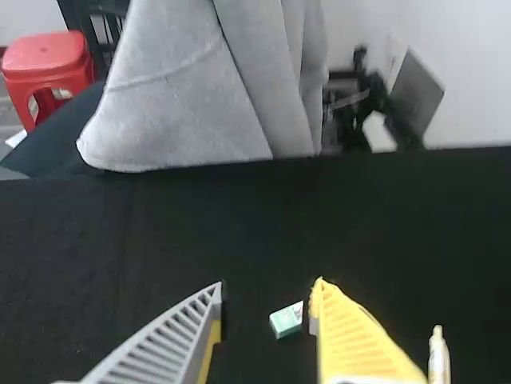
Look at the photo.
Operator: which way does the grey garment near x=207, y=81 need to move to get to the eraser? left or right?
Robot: right
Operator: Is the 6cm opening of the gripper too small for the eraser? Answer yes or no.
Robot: No
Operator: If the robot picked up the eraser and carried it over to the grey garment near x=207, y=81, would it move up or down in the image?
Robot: up
